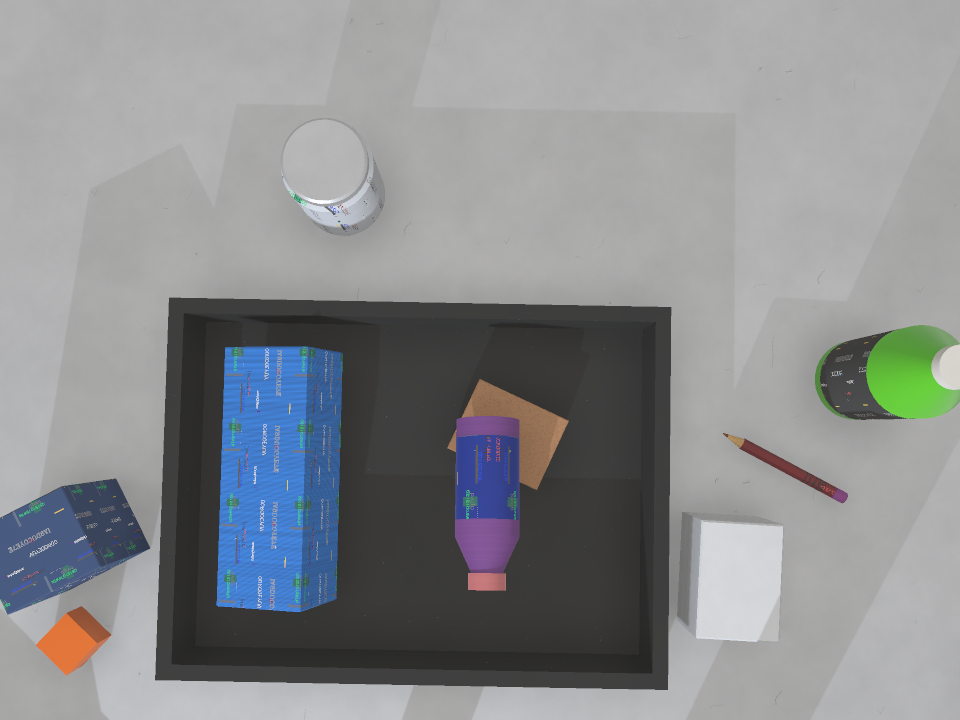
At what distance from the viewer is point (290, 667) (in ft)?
2.811

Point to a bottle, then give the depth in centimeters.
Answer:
(487, 496), 85.1 centimeters

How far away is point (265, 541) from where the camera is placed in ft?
2.817

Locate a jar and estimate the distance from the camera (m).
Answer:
(333, 176), 0.825 m

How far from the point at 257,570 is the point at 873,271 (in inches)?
22.68

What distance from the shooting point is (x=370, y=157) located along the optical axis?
2.769ft

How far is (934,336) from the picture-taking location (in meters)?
0.781

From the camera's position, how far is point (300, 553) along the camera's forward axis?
849 millimetres

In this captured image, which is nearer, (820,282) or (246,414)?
(246,414)

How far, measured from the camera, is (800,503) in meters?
0.939

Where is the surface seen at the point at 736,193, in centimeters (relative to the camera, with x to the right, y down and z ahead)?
(22.3, -14.5, 95.6)

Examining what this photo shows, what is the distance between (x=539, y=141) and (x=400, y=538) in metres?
0.364

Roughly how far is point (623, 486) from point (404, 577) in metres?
0.202

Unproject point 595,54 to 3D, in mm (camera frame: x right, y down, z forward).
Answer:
(101, -268, 963)

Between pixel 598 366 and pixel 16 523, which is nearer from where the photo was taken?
pixel 16 523

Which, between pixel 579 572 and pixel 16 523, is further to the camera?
pixel 579 572

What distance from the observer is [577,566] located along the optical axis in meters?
0.933

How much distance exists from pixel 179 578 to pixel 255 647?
10.0 cm

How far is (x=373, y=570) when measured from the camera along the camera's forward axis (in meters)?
0.933
